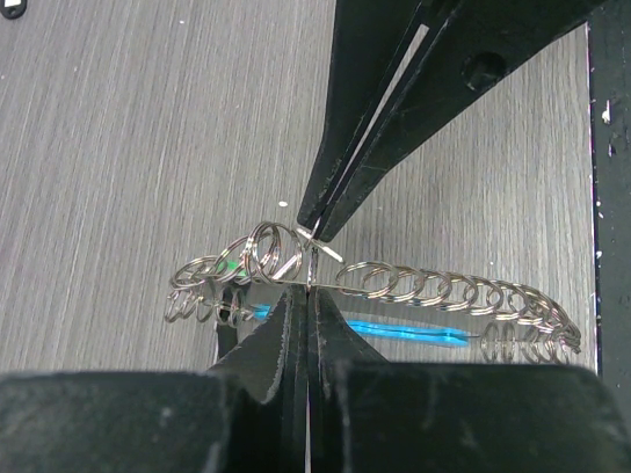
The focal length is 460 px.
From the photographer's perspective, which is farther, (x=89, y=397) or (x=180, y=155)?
(x=180, y=155)

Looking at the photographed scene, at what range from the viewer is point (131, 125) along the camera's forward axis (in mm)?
332

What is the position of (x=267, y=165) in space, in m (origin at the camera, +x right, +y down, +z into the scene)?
(-0.032, -0.048, 0.309)

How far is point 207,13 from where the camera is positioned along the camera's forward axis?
34.9 centimetres

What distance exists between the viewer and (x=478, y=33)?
0.297ft

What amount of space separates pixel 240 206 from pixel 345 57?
205 mm

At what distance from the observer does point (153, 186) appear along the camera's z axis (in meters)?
0.317

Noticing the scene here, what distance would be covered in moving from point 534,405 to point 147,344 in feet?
0.949

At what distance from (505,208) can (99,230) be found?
269mm

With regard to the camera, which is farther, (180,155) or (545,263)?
(180,155)

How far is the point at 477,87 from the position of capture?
0.332ft

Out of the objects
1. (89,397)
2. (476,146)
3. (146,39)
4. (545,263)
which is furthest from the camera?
(146,39)

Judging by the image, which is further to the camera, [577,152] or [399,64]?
[577,152]

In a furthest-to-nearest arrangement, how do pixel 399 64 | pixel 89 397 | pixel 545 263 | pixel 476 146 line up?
pixel 476 146 > pixel 545 263 > pixel 399 64 > pixel 89 397

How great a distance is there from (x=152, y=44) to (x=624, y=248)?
0.353m

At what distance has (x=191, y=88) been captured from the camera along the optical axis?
1.093ft

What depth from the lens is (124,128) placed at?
33.2 centimetres

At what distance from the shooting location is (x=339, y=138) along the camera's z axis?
0.124 metres

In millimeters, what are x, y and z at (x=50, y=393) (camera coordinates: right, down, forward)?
(-19, 11, 33)

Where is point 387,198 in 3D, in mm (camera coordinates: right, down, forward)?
(46, -24, 291)

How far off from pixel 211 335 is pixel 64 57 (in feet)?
0.833

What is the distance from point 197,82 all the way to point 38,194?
0.141 metres

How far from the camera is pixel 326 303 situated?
0.123m
